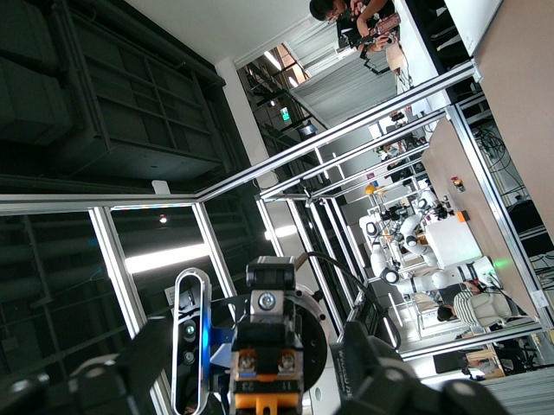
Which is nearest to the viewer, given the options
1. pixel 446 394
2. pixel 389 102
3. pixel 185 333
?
pixel 446 394

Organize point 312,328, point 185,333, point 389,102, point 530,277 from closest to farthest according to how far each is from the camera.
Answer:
1. point 312,328
2. point 185,333
3. point 389,102
4. point 530,277

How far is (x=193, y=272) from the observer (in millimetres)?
288

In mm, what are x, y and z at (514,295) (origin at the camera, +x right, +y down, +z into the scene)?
(1395, 512, 1965)

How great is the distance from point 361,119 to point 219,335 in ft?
3.610

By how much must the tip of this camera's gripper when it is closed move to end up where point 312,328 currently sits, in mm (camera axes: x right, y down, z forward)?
(34, 26, 76)

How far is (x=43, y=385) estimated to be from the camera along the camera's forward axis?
108 mm

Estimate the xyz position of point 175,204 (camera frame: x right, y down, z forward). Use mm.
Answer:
(-428, -18, 1381)

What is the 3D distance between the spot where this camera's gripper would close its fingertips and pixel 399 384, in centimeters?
7.9

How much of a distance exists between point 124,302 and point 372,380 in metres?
0.988

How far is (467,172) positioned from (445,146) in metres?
0.388

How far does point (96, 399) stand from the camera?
3.56 inches

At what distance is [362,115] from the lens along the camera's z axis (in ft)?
4.049

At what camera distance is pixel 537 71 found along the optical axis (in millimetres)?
728

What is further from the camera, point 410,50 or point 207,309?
point 410,50

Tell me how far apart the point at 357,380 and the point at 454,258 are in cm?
272.6

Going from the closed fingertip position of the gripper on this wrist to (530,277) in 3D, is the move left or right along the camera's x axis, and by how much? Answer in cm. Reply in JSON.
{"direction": "right", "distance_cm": 122.7}

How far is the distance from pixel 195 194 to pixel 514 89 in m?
1.178

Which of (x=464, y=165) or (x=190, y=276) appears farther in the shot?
(x=464, y=165)

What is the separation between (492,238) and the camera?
1908mm

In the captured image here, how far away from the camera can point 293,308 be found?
18.0 centimetres

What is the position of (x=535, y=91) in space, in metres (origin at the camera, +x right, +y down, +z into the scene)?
(0.594, -0.274, 0.770)

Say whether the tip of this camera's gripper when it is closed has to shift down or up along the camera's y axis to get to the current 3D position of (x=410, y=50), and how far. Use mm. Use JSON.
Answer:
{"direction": "up", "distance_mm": 1047}

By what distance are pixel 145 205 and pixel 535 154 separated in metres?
1.227

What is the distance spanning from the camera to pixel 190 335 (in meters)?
0.283

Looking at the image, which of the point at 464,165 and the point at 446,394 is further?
the point at 464,165

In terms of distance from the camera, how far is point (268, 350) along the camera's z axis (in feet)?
0.448
